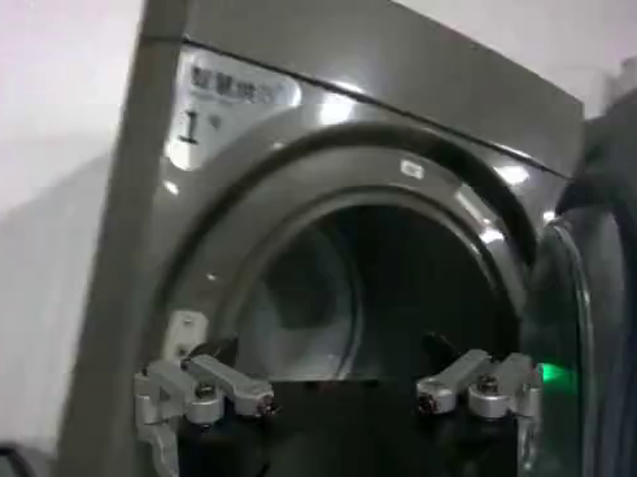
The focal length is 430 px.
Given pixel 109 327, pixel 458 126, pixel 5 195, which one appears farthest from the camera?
pixel 5 195

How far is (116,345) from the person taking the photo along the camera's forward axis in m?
0.391

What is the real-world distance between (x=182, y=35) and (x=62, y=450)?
40.5 centimetres

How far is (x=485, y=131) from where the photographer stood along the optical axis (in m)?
0.584

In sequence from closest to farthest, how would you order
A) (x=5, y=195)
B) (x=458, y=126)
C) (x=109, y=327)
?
(x=109, y=327) → (x=458, y=126) → (x=5, y=195)

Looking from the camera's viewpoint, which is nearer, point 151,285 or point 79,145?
point 151,285

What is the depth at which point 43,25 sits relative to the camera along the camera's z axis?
1026 millimetres

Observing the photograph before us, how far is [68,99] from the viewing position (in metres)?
1.044

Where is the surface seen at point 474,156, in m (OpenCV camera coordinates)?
(0.207, -0.110, 0.572)

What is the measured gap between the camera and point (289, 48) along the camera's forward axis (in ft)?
1.503

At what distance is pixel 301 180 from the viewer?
1.551 feet

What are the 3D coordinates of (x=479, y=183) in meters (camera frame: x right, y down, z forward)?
(0.222, -0.076, 0.594)

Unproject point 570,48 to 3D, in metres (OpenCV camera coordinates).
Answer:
(0.959, -0.724, 1.633)

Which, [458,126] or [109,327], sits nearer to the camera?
[109,327]

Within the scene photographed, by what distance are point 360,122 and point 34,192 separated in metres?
0.891

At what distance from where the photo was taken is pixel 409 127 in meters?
0.526

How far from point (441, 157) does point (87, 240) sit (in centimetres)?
89.3

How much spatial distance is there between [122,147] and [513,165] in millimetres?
503

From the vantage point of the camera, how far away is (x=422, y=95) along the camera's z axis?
0.536 m

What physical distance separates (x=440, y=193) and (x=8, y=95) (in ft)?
3.379

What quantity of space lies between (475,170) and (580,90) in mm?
1402

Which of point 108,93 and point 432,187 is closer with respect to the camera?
point 432,187

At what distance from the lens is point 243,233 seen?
0.443 m
